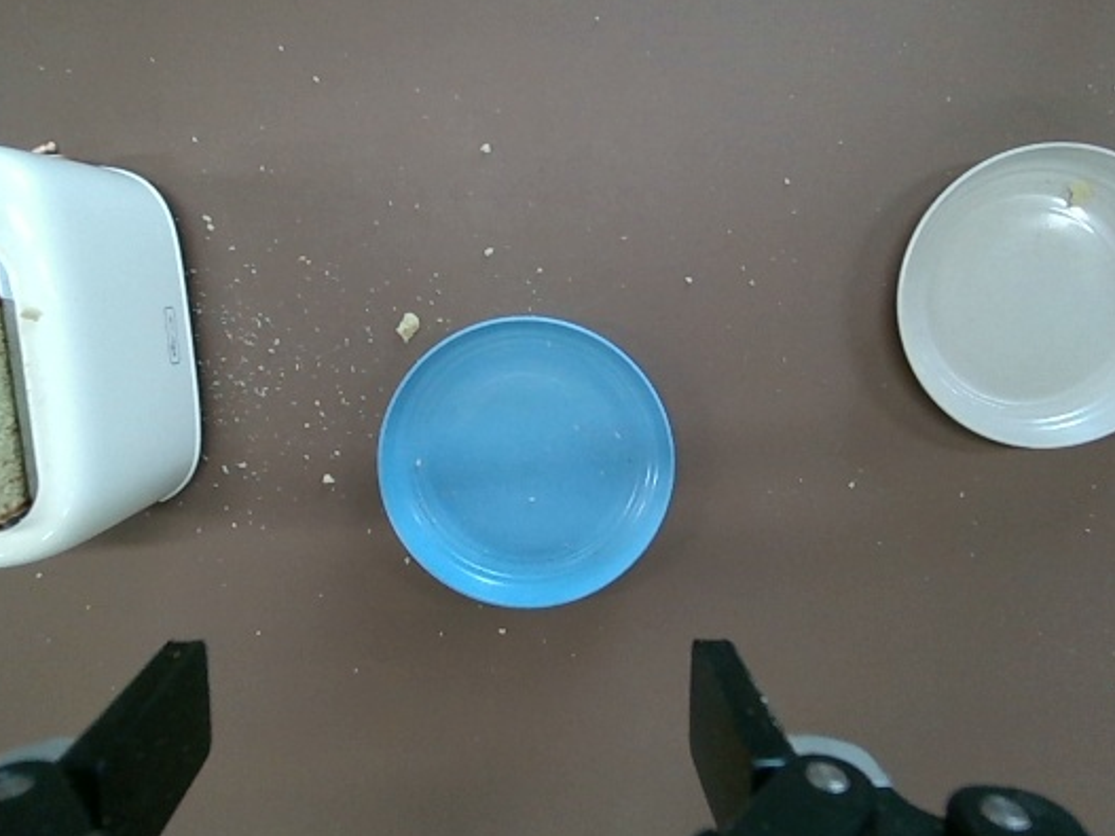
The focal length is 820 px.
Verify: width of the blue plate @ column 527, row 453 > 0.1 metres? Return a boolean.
true
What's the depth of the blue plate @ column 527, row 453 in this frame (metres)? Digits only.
0.564
